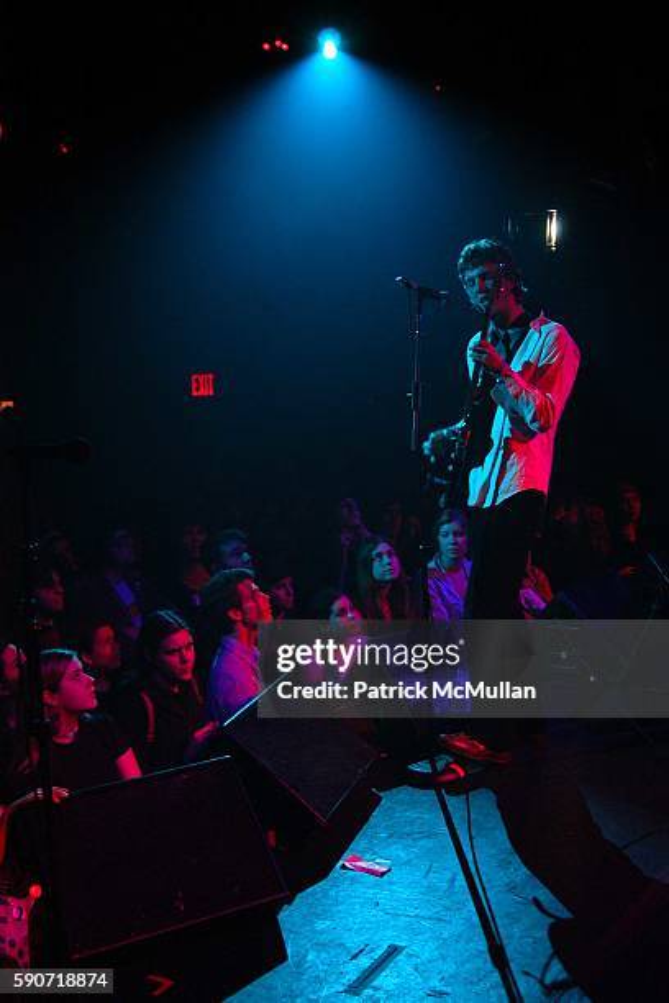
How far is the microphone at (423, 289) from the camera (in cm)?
437.5
